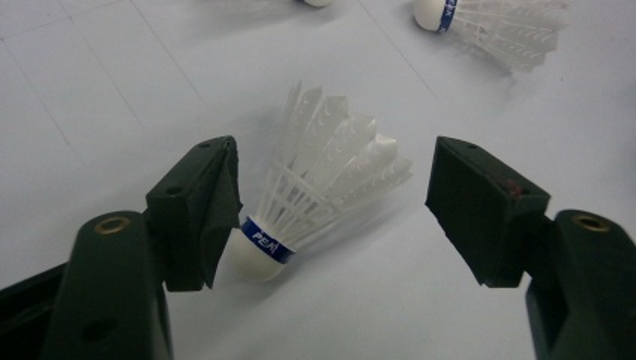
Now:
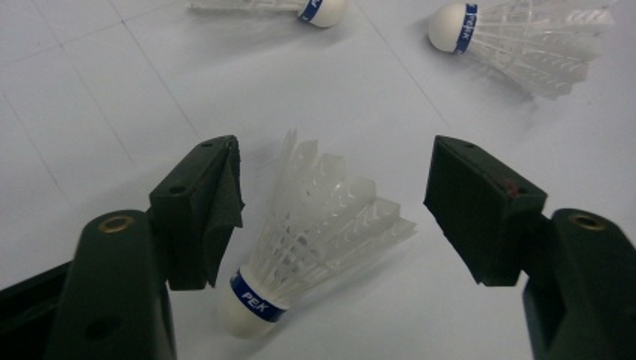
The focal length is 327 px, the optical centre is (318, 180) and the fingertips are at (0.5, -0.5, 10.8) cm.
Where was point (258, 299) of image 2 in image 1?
[268, 238]
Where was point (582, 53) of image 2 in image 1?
[552, 24]
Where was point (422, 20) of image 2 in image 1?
[408, 2]
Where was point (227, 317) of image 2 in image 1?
[238, 258]
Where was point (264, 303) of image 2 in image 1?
[274, 242]
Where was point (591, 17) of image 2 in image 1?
out of view
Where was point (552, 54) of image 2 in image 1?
[526, 26]
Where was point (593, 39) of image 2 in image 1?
[561, 11]
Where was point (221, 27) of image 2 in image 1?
[222, 5]
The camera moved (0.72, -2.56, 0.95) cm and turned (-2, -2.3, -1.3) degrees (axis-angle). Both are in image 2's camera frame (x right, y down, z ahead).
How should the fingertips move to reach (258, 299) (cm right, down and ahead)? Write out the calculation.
Same point in image 1: (268, 238)
Lens distortion: small
Without the rotation = (268, 238) rotated by (2, 2.3, 1.3) degrees = (280, 225)
Parallax in y = 225 − 299 = -74 px
Pixels from centre = 225 − 180 = 45 px
Depth = (focal length × move down − pixels from centre × move ahead) / parallax = (327 × (-2.56) − 45 × 0.95) / (-74) = (-837.12 − 42.75) / (-74) = -879.87 / (-74) = 11.9 cm
Right of the camera = (x − centre x) × depth / focal length = (258 − 318) × 11.9 / 327 = -2.2 cm
Down from the camera = (y − centre y) × depth / focal length = (299 − 180) × 11.9 / 327 = 4.3 cm
Offset = (right, down, depth) − fingertips = (-2.2, 4.3, 11.9) − (0.5, -0.5, 10.8) = (-2.7, 4.8, 1.1) cm
Between the fingers? no
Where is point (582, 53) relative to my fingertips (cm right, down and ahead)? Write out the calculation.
Same point in image 1: (552, 24)
Lens distortion: small
Without the rotation = (552, 24) rotated by (2, 2.3, 1.3) degrees = (581, 10)
Parallax in y = 10 − 53 = -43 px
Pixels from centre = 10 − 180 = -170 px
Depth = (focal length × move down − pixels from centre × move ahead) / parallax = (327 × (-2.56) − (-170) × 0.95) / (-43) = (-837.12 − (-161.5)) / (-43) = -675.62 / (-43) = 15.7 cm
Right of the camera ≈ 12.8 cm
Down from the camera ≈ -6.2 cm
Offset = (right, down, depth) − fingertips = (12.8, -6.2, 15.7) − (0.5, -0.5, 10.8) = (12.3, -5.7, 4.9) cm
Between the fingers? no
